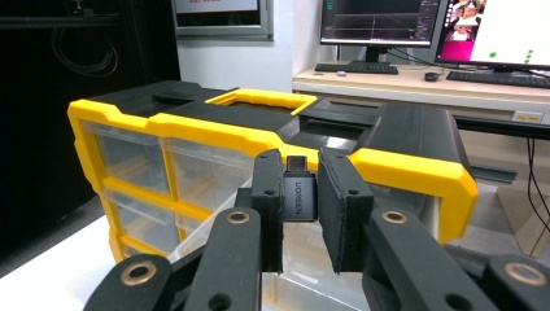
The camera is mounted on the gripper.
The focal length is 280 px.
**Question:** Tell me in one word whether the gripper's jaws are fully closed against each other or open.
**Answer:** open

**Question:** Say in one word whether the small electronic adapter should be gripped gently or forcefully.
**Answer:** gently

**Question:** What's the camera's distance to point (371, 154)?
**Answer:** 7.3 in

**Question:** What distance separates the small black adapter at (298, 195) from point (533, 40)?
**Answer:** 65.5 in

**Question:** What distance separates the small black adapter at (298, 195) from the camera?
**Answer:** 3.6 in

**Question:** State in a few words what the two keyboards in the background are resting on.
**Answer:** the desk

